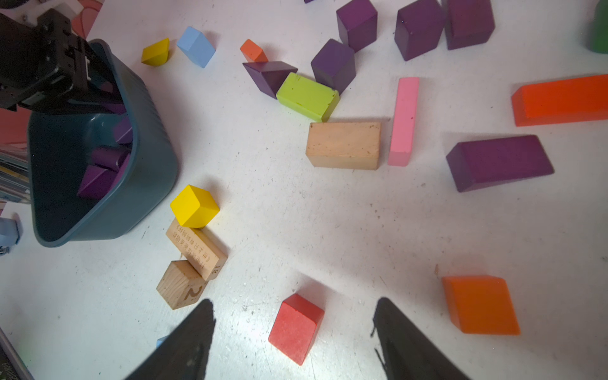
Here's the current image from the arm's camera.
[request] Give the two-axis move, ignoring depth, that centers the gripper on the red block at column 298, row 319.
a) 0.3 cm to the right, 6.5 cm up
b) 0.3 cm to the right, 6.5 cm down
[reply] b) 0.3 cm to the right, 6.5 cm down
[request] How far to the left or right of where the gripper is pointing is the long purple cuboid at column 497, row 161?
a) 14.4 cm to the left
b) 14.4 cm to the right
[reply] b) 14.4 cm to the right
[request] How much should the claw move across and up or down to aim at the pink slab at column 404, row 120?
a) 8.6 cm to the right, 5.8 cm up
b) 8.6 cm to the right, 5.8 cm down
c) 8.6 cm to the left, 5.8 cm down
d) 8.6 cm to the left, 5.8 cm up
[reply] a) 8.6 cm to the right, 5.8 cm up
[request] I need to line up with the yellow cube at column 195, row 207. How far sideways?
a) 10.1 cm to the left
b) 10.1 cm to the right
[reply] a) 10.1 cm to the left
[request] if the hand moves 8 cm straight ahead, does it still fall short of the pink slab at column 404, row 120
a) Yes
b) No
[reply] a) Yes
[request] Where along the depth axis is the yellow cube at column 195, row 207, counting from the camera?
a) 21.6 cm
b) 84.2 cm
c) 42.7 cm
[reply] a) 21.6 cm
[request] I want to point straight at the long purple cuboid at column 497, row 161. In my camera view, up or down?
a) up
b) down
[reply] a) up
